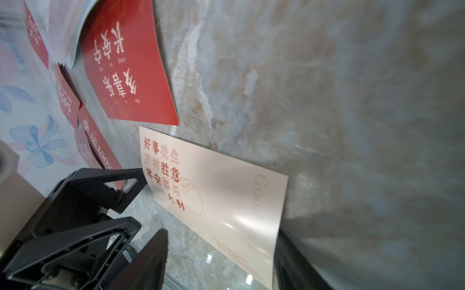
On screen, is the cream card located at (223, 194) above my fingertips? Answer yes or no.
Yes.
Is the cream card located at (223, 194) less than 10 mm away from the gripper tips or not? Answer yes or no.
No.
